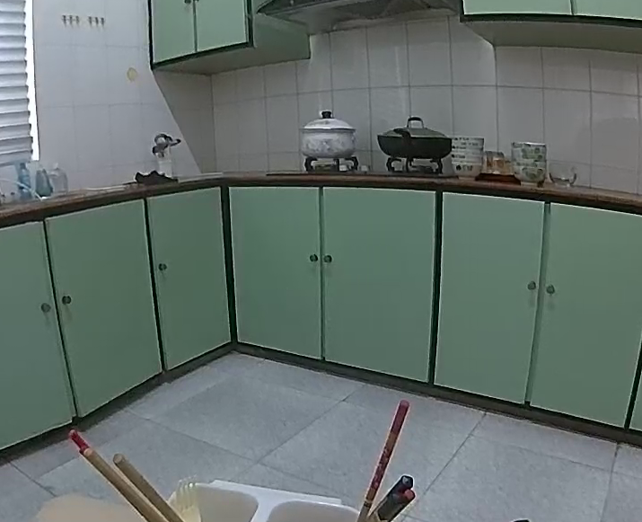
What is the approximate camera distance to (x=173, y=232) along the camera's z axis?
2074 millimetres

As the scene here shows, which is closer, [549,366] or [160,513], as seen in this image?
[160,513]

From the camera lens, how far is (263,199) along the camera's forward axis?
220.8 cm

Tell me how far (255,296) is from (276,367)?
31.4 cm

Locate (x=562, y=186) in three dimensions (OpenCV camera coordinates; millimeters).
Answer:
(809, -278, 1730)

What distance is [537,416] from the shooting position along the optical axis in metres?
1.740

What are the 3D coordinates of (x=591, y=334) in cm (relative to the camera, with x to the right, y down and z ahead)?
(85.9, 19.7, 159.1)

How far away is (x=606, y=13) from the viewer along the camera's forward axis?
57.51 inches

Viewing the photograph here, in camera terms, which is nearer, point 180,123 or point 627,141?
point 627,141

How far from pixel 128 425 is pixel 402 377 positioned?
1.011 metres

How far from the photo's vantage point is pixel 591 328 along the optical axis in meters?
1.589

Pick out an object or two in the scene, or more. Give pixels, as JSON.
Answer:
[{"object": "pale plastic fork", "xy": [186, 504]}]

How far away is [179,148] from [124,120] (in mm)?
369

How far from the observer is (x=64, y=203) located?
1.626m

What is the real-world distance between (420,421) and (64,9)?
7.388 ft

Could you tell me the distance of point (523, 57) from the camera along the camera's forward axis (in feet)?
6.747

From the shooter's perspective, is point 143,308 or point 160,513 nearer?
point 160,513

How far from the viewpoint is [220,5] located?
88.57 inches
